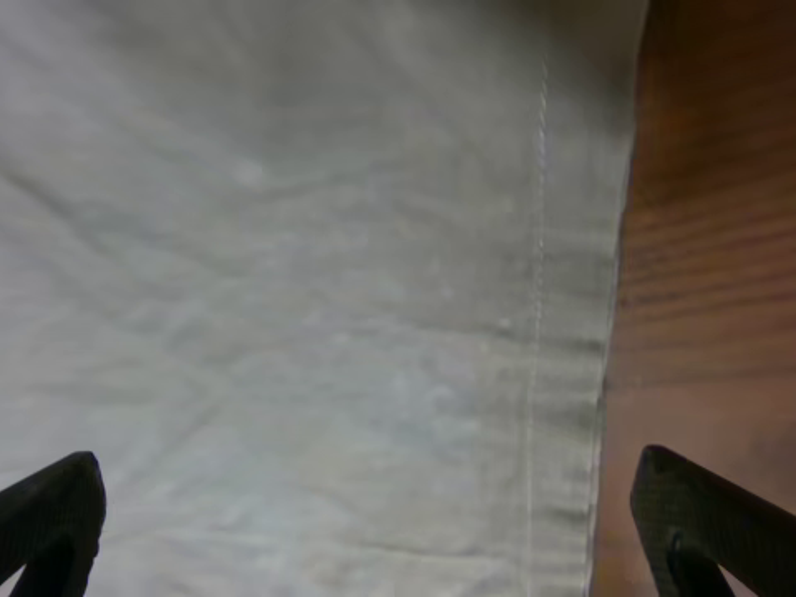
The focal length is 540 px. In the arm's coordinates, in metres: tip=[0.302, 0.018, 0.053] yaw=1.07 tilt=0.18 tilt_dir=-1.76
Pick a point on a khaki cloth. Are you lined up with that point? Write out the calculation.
Khaki cloth: at (252, 282)
Going straight down, the gripper lands at: (403, 313)
Error right in the image ≈ -0.044 m
Error up in the image ≈ 0.006 m
Image right, in the arm's axes = (cos(yaw), sin(yaw)) = (cos(1.07), sin(1.07)) = (0.480, 0.877)
Image up, in the arm's axes = (-sin(yaw), cos(yaw)) = (-0.877, 0.480)
Move = error right · image right + error up · image up = -0.044 · (0.480, 0.877) + 0.006 · (-0.877, 0.480) = (-0.026, -0.036) m
New position = tip + move = (0.302, 0.018) + (-0.026, -0.036) = (0.276, -0.018) m
Distance to move = √((-0.026)² + (-0.036)²) = 0.044 m
Lined up (within 0.02 m)? 0.044 ≥ 0.02, so no
